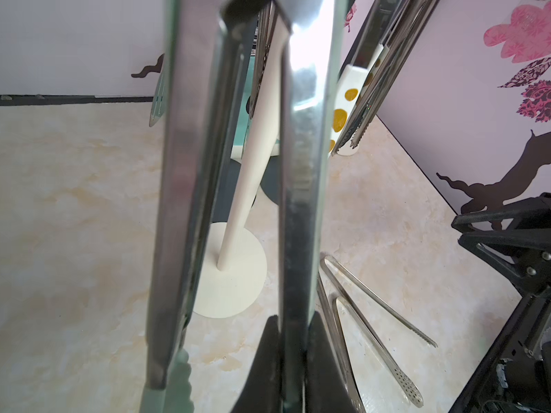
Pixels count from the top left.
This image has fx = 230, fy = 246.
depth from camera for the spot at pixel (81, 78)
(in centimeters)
44.6 centimeters
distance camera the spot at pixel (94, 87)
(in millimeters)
466 millimeters
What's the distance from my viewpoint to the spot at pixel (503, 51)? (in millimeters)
515 millimeters
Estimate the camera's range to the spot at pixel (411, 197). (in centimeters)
59.9 centimeters
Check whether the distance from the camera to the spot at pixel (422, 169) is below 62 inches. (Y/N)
Y
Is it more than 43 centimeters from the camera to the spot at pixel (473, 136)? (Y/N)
Y
